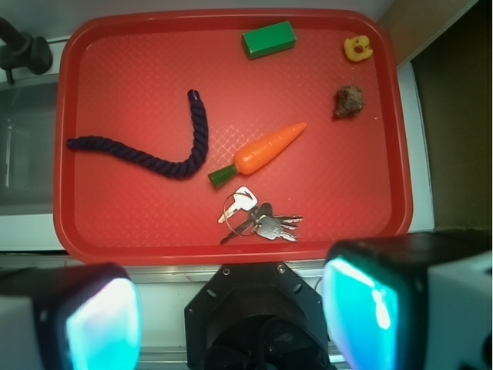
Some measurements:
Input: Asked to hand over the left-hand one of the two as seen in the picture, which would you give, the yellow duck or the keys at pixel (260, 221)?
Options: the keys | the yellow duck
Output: the keys
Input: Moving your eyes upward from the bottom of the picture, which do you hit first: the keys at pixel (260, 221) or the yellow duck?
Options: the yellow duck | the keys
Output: the keys
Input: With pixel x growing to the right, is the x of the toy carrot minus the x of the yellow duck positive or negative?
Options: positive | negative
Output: negative
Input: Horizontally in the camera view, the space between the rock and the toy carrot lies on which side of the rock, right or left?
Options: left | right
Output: left
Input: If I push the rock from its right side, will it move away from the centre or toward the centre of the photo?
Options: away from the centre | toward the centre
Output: toward the centre
